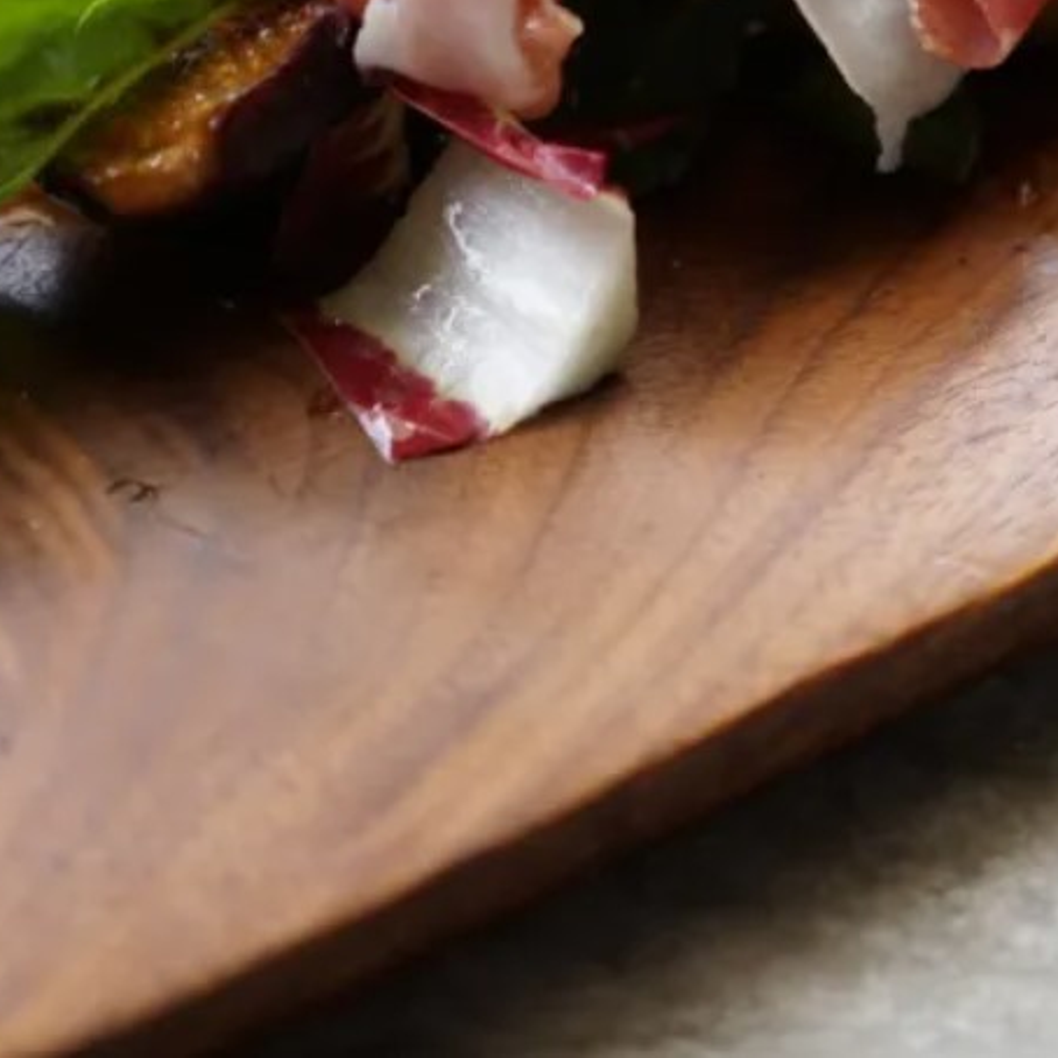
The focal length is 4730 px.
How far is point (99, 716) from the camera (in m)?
0.56
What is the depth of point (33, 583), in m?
0.58
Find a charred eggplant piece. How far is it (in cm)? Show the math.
Location: (217, 113)
Opposite edges: (78, 196), (348, 33)
Span in the image = √((348 − 78)² + (196 − 33)²) = 315 px
Real span ≈ 4.1 cm
Distance from the camera = focal length × real span / span in the image = 4730 × 4.1 / 315 = 61.6 cm
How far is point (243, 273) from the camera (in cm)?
62.5
